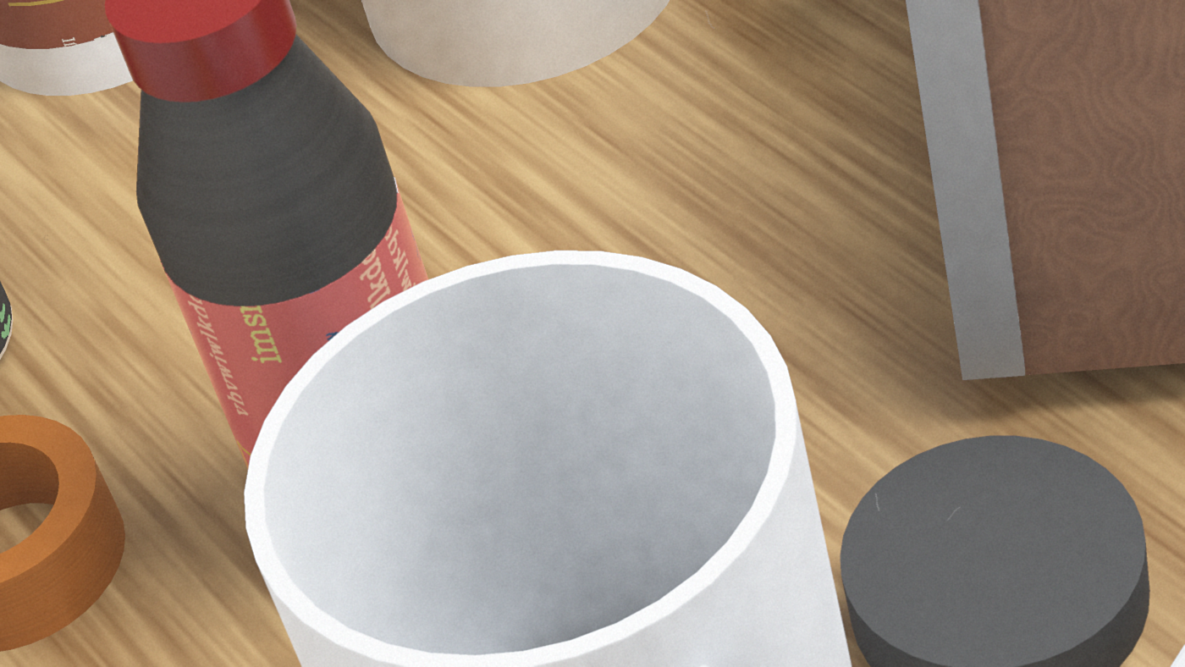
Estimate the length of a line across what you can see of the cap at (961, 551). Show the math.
Actual span ~ 5.5 cm
Opposite edges: (840, 551), (1146, 551)
Span in pixels = 1146 - 840 = 306 px
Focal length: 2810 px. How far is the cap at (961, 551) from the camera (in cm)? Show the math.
Distance = focal length * actual span / span in pixels = 2810 * 5.5 / 306 = 50.5 cm
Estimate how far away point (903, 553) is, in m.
0.514
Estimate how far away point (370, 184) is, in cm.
49.6
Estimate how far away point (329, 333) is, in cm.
50.4
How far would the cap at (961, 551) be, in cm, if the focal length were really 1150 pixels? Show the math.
Distance = focal length * actual span / span in pixels = 1150 * 5.5 / 306 = 20.7 cm
